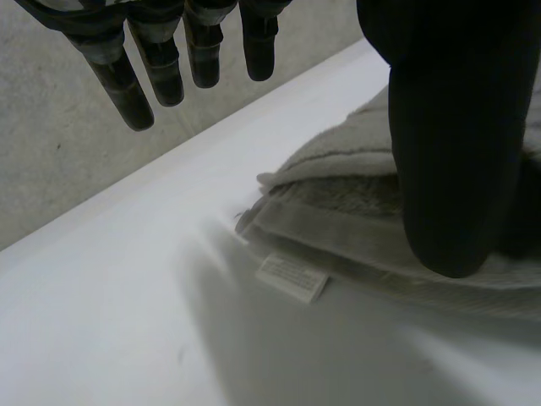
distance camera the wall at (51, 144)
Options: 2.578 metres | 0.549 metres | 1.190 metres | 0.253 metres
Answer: 0.549 metres
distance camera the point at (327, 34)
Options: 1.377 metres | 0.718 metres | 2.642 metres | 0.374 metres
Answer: 0.718 metres
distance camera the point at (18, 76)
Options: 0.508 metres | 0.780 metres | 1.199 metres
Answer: 0.508 metres
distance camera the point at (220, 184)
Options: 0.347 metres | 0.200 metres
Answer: 0.347 metres
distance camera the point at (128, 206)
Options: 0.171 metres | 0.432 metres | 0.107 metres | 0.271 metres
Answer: 0.432 metres
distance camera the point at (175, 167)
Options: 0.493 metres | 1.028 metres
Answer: 0.493 metres
